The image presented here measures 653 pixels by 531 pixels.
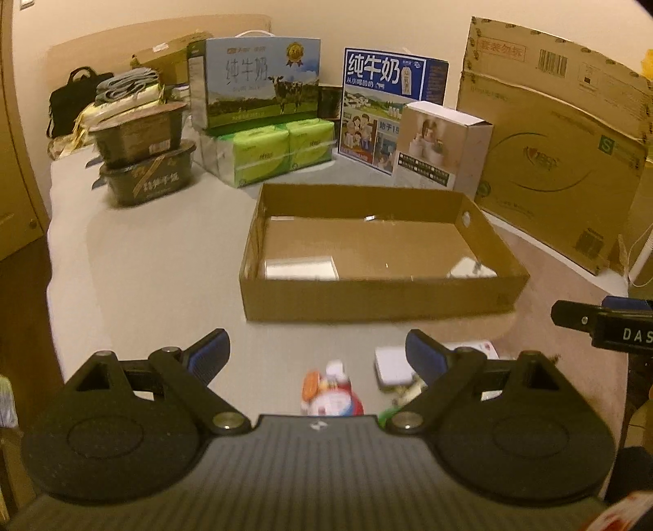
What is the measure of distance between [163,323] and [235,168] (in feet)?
1.079

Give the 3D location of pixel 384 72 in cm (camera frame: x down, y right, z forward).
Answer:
(-38.3, 13.4, 53.3)

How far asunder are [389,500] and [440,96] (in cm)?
66.7

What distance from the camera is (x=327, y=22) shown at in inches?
48.45

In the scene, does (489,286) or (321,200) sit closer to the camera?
(489,286)

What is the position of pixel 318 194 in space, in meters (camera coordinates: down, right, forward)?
(-0.096, 0.000, 0.449)

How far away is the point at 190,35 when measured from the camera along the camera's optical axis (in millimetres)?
1100

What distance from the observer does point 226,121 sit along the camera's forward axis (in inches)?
20.80

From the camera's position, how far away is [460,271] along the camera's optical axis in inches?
13.86

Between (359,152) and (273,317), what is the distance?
50.7 centimetres

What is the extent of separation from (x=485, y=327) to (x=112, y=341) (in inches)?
16.95

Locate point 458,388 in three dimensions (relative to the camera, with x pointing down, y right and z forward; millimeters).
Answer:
(35, 37, 70)

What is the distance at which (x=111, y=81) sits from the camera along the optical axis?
0.794 metres

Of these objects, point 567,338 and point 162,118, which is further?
point 162,118

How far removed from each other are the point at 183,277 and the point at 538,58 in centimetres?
66.8

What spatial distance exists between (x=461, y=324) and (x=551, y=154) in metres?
0.364

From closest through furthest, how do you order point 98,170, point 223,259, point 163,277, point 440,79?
point 163,277, point 223,259, point 440,79, point 98,170

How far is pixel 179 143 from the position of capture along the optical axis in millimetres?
524

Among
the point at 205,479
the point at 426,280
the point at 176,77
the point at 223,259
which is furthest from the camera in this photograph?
the point at 176,77

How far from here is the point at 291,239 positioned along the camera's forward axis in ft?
1.418

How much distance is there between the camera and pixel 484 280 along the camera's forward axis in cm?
29.2

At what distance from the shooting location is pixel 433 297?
0.992 feet
